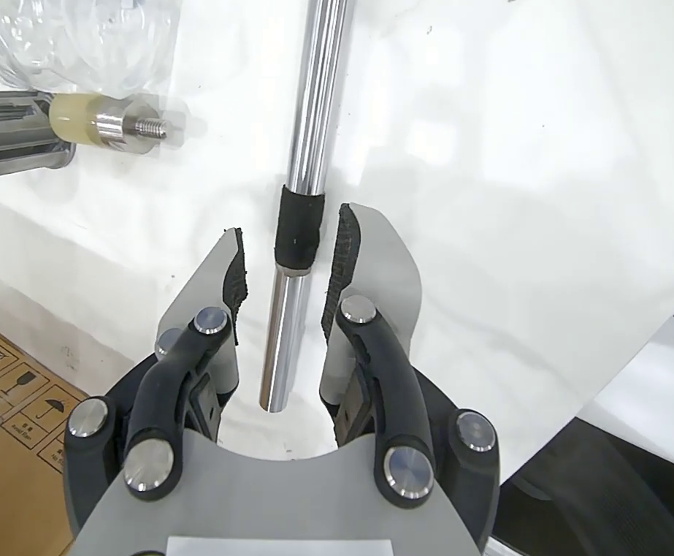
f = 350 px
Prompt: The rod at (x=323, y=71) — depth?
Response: 11.4 cm.

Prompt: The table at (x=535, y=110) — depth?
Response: 10.8 cm.

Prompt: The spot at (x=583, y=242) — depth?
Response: 12.4 cm.

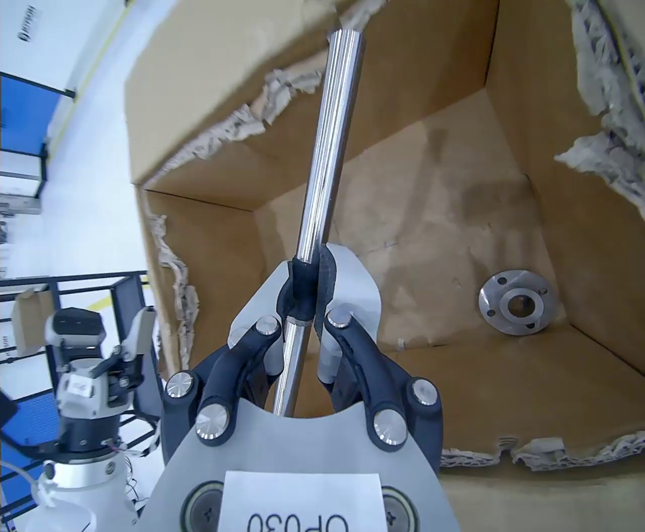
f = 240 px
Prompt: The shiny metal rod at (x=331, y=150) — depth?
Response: 10.5 cm.

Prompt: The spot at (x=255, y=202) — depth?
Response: 31.8 cm.

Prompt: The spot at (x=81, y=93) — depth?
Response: 234.9 cm.

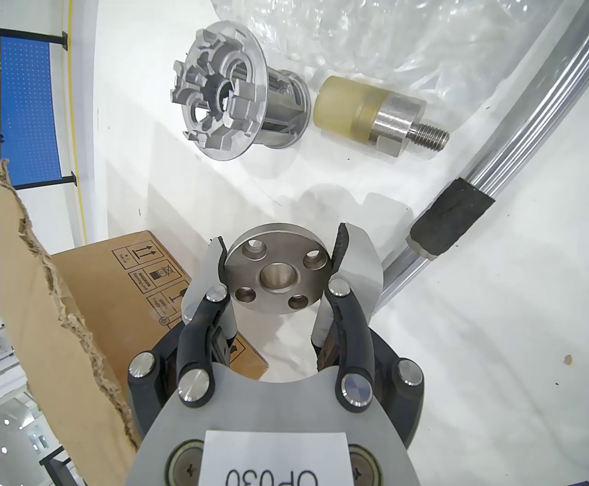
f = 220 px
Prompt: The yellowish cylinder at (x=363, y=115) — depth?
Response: 9.5 cm.

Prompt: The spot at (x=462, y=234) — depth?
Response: 9.3 cm.

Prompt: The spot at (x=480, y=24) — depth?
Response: 7.5 cm.

